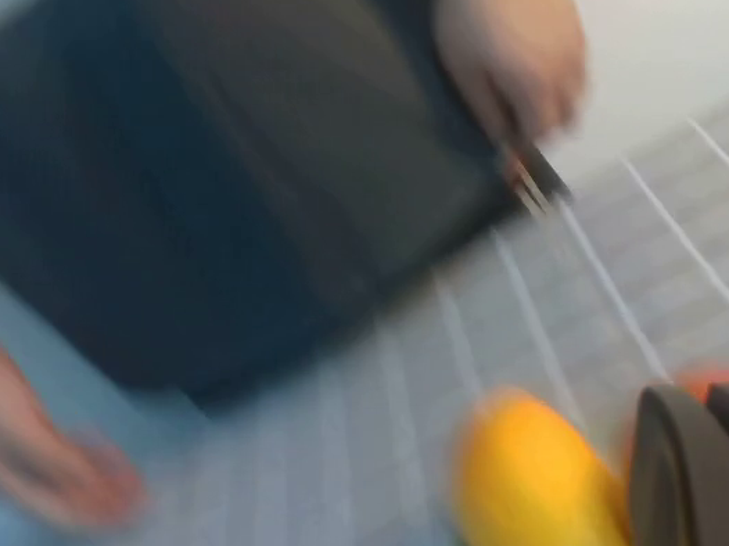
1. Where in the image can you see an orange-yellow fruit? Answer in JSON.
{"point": [545, 510]}
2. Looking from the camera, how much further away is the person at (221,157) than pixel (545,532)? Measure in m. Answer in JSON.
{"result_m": 0.213}
